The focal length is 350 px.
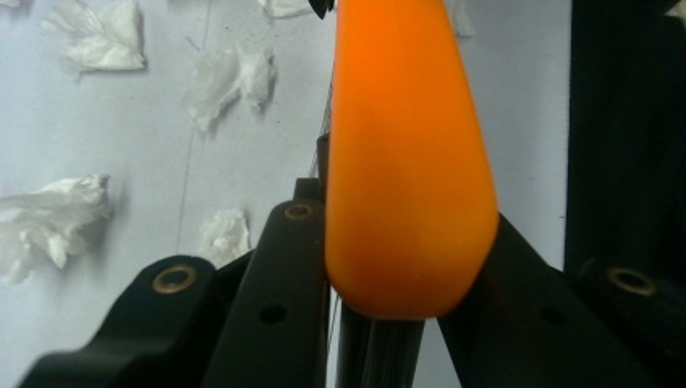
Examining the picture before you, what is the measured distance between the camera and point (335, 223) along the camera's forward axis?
2.53 inches

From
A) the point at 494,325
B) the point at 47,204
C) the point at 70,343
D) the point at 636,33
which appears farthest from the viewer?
the point at 636,33

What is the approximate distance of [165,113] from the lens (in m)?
0.183

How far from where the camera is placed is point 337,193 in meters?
0.065

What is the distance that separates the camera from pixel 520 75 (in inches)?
7.43

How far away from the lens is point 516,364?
0.173 ft

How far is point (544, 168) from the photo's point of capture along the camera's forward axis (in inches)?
7.27

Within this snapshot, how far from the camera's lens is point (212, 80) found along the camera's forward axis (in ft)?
0.595

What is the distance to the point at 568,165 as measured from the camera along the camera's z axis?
0.185 meters

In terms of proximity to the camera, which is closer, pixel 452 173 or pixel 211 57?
pixel 452 173

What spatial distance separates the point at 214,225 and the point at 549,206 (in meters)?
0.173

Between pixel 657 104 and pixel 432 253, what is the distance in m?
0.217

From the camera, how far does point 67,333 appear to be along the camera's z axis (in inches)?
6.83

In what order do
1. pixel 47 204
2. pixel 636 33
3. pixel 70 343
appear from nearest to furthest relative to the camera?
pixel 47 204
pixel 70 343
pixel 636 33

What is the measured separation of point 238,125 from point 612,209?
0.203 m

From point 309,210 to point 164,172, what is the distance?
0.419ft

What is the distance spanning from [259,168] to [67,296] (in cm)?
11.6

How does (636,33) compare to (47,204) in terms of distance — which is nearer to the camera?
(47,204)

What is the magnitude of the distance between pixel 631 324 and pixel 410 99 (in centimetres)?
5.3

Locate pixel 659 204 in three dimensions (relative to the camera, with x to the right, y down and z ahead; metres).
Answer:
(0.170, 0.006, 0.186)

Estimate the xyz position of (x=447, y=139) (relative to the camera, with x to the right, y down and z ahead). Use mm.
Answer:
(20, -10, 66)

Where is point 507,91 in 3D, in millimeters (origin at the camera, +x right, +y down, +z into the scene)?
(89, -55, 188)

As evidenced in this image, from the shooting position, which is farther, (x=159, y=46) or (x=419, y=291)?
(x=159, y=46)
